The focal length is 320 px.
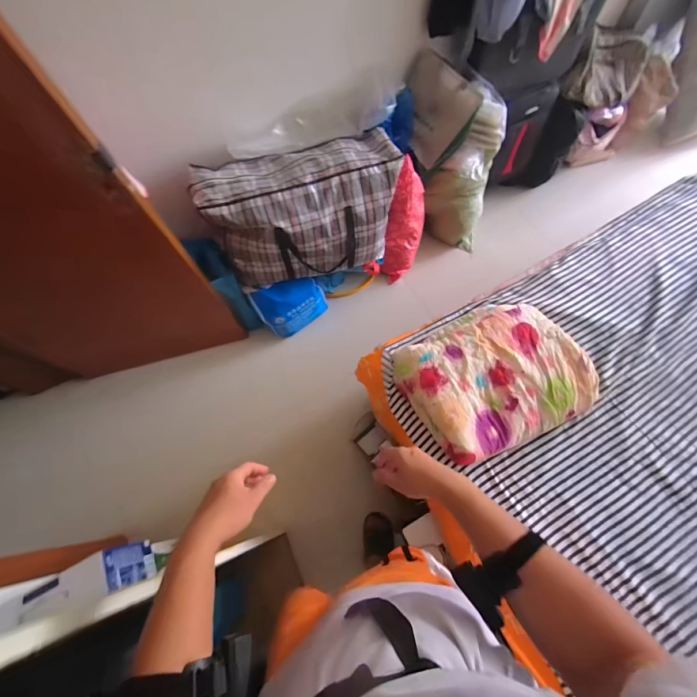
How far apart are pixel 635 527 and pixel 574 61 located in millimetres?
1688

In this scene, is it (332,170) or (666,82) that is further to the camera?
(666,82)

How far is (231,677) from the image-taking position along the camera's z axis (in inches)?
12.79

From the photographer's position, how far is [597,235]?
1.145 m

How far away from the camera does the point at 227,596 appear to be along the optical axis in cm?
107.9

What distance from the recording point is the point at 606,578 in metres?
0.749

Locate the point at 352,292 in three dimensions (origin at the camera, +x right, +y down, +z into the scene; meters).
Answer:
(0.019, -0.287, 1.637)

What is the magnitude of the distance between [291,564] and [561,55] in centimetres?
220.5

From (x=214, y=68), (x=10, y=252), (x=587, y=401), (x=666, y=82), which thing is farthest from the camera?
(x=666, y=82)

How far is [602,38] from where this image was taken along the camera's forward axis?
57.72 inches

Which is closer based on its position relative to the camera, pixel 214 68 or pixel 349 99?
pixel 214 68

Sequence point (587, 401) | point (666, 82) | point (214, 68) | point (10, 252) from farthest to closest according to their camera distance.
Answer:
point (666, 82)
point (10, 252)
point (214, 68)
point (587, 401)

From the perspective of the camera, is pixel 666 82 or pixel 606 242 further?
pixel 666 82

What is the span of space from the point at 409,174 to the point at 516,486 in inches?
43.03

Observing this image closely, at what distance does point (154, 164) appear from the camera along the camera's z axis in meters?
0.983

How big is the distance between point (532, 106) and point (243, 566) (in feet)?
7.105

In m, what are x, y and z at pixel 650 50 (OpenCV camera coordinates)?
(1.371, -1.350, 1.456)

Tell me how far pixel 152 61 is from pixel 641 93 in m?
2.115

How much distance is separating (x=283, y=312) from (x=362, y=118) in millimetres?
816

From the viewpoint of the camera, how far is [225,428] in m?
1.617

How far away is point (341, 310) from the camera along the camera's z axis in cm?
162.8

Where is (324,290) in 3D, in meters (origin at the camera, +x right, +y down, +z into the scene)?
(-0.113, -0.277, 1.522)

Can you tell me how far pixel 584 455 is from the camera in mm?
852
